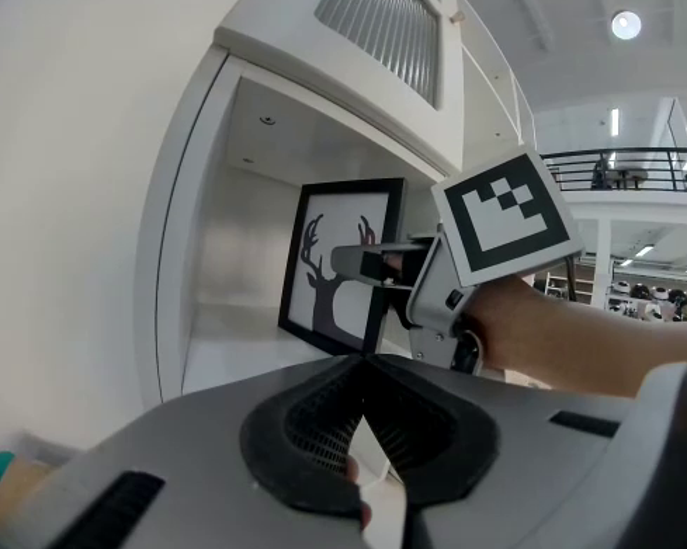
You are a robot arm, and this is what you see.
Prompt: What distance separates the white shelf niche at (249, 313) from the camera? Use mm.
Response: About 335 millimeters.

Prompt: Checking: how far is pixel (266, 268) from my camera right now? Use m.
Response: About 0.379 meters.

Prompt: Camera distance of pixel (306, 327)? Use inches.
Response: About 10.3 inches.

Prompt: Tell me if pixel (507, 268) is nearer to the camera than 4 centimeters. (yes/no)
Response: No.

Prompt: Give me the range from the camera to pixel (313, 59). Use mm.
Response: About 116 millimeters.

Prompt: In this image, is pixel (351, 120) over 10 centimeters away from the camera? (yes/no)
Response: Yes.

